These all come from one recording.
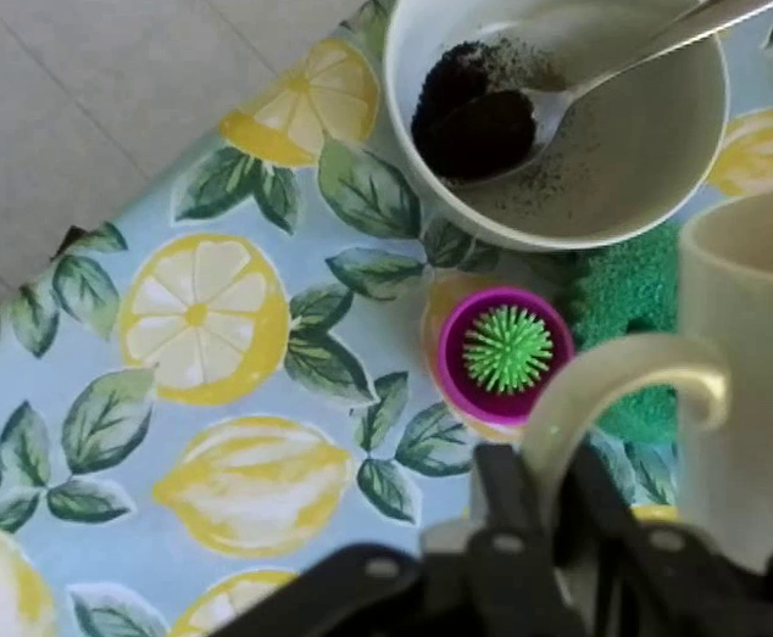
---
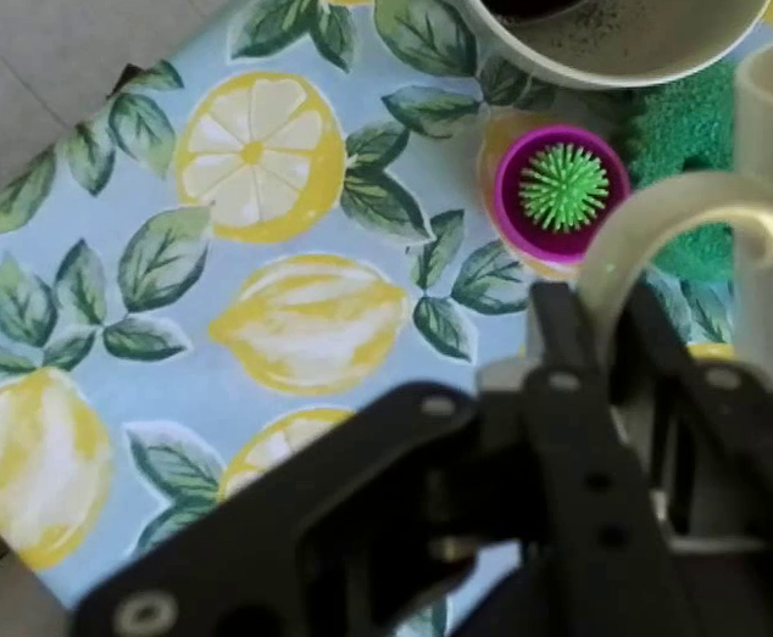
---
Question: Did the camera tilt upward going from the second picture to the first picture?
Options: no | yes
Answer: yes

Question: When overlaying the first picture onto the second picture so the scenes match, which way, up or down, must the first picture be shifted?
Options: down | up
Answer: up

